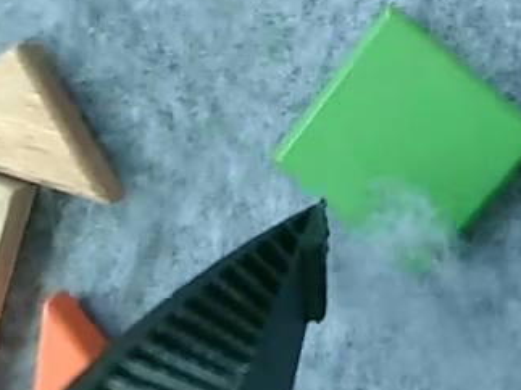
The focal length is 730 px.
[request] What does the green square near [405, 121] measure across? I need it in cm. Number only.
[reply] 4
